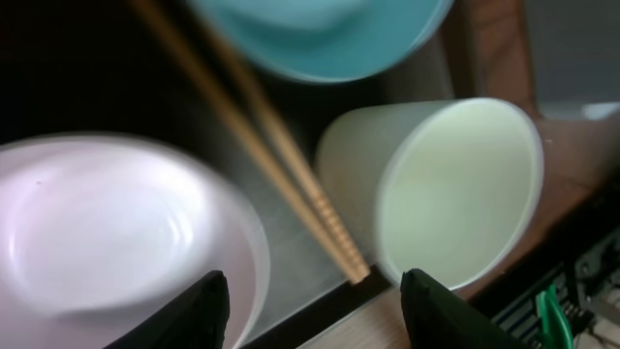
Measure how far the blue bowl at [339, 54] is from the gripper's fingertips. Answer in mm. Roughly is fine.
101 millimetres
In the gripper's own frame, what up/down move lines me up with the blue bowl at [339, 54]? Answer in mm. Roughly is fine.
59 millimetres up
